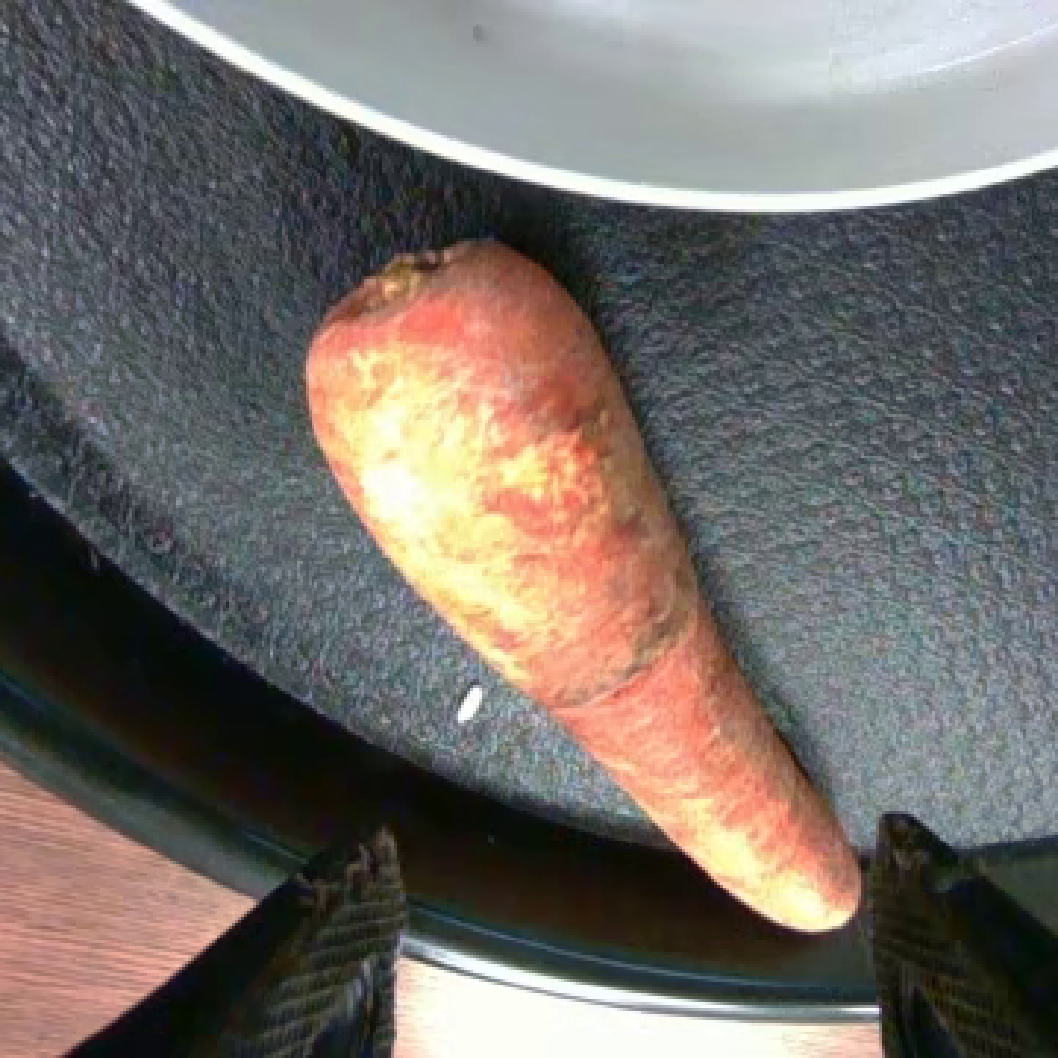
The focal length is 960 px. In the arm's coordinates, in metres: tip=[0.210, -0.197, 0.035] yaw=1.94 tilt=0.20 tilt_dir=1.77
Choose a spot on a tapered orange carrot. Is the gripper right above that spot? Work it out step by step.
Tapered orange carrot: at (553, 559)
Going straight down, the gripper lands at: (599, 729)
Offset right in the picture ≈ -0.006 m
Offset up in the picture ≈ 0.027 m
Picture right, in the arm's axes = (cos(yaw), sin(yaw)) = (cos(1.94), sin(1.94)) = (-0.361, 0.933)
Picture up, in the arm's axes = (-sin(yaw), cos(yaw)) = (-0.933, -0.361)
Move = offset right × picture right + offset up × picture up = -0.006 × (-0.361, 0.933) + 0.027 × (-0.933, -0.361) = (-0.023, -0.015) m
Target = tip + move = (0.210, -0.197) + (-0.023, -0.015) = (0.187, -0.212) m
Distance to move = √((-0.023)² + (-0.015)²) = 0.027 m
Lined up (within 0.02 m)? 0.027 ≥ 0.02, so no
